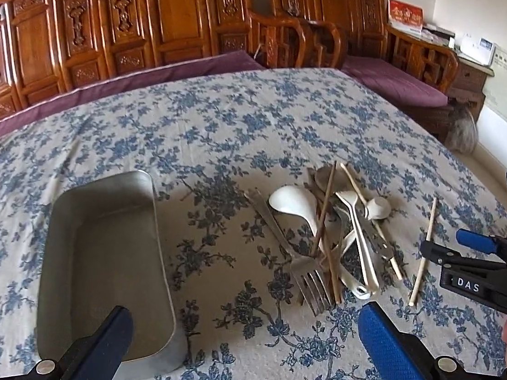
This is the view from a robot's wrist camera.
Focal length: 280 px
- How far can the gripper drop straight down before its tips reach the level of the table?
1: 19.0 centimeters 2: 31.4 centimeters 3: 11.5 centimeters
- 3
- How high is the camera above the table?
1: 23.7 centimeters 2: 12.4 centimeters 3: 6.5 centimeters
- 1
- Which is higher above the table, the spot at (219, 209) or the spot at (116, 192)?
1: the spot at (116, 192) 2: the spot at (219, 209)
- 1
